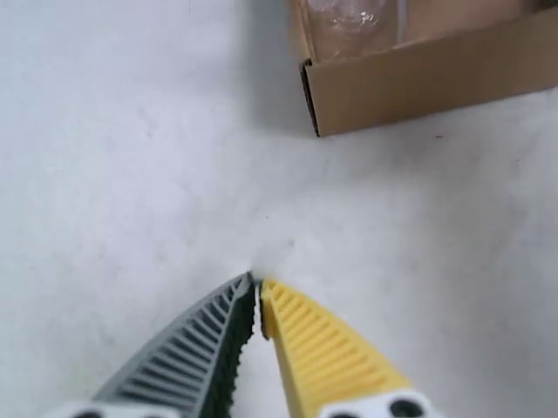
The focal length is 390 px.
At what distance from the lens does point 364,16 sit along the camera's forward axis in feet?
0.77

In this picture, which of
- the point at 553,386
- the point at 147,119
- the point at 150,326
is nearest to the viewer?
the point at 553,386

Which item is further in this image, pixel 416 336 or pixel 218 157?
pixel 218 157

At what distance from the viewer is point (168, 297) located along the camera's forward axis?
0.19 m

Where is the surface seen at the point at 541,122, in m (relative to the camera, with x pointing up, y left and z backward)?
(0.041, -0.121, -0.183)

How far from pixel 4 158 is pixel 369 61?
9.33 inches

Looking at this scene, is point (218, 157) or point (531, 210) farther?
point (218, 157)

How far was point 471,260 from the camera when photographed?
16.7 cm

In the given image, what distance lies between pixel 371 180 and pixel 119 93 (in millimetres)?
175

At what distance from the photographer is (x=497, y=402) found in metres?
0.14

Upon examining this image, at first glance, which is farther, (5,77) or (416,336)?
(5,77)

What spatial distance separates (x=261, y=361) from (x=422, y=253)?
0.273ft

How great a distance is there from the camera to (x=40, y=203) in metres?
0.23

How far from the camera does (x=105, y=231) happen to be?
0.708 feet

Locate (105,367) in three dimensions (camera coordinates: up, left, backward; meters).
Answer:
(-0.073, 0.081, -0.183)

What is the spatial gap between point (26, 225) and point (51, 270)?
1.54 inches

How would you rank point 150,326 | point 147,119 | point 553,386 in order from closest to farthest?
point 553,386
point 150,326
point 147,119

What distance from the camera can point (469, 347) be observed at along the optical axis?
153mm

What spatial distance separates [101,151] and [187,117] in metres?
0.06

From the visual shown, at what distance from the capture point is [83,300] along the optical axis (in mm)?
201

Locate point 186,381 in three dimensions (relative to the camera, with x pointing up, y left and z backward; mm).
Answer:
(-37, 20, -85)

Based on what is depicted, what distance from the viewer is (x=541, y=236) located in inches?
6.48

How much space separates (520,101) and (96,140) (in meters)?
0.24
